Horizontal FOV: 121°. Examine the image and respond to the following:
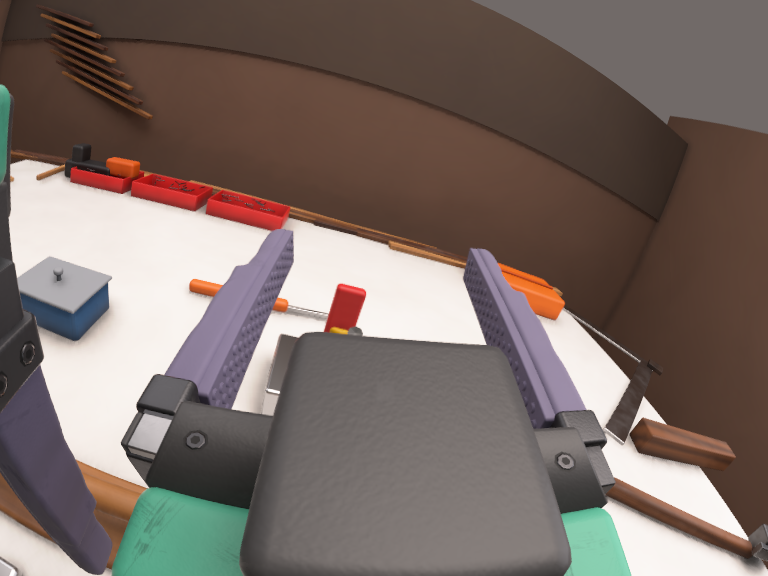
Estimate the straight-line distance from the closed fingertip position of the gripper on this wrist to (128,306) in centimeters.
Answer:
50.2

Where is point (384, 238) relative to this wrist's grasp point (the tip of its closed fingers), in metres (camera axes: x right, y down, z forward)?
(0.003, -0.142, 0.985)

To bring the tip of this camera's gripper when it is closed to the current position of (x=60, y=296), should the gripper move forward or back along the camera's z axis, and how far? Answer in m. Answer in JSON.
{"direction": "forward", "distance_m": 0.179}

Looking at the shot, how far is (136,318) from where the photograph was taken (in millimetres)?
458

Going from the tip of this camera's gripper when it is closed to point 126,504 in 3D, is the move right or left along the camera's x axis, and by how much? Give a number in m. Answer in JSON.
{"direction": "left", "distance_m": 0.180}

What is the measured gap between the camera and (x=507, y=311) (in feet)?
0.398

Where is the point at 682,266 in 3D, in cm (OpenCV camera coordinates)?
(138.5, -10.0, 129.6)

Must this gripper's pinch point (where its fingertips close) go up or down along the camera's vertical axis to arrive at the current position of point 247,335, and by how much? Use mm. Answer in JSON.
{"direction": "down", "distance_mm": 30}

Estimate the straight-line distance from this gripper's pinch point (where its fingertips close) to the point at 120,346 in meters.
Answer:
0.432

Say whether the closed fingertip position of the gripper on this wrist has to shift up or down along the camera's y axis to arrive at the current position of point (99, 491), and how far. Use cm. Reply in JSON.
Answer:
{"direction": "down", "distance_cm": 16.1}

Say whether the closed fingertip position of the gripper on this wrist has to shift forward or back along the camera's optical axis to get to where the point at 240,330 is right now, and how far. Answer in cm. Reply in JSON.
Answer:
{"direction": "back", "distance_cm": 7.0}

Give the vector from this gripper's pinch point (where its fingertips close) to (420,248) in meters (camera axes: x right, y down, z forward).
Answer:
(0.121, -0.114, 1.017)

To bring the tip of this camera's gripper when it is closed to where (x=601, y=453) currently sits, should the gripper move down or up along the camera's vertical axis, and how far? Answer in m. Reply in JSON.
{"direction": "down", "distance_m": 0.055}

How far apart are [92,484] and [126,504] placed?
0.104 ft

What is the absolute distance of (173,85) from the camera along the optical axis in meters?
1.065

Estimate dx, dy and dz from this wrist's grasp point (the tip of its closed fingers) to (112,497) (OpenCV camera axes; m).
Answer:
(-0.191, 0.164, 0.010)

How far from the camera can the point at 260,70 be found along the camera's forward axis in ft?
3.582

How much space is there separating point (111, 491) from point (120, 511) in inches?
0.63

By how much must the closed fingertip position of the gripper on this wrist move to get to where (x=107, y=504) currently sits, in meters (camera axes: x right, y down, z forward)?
(-0.195, 0.169, 0.006)
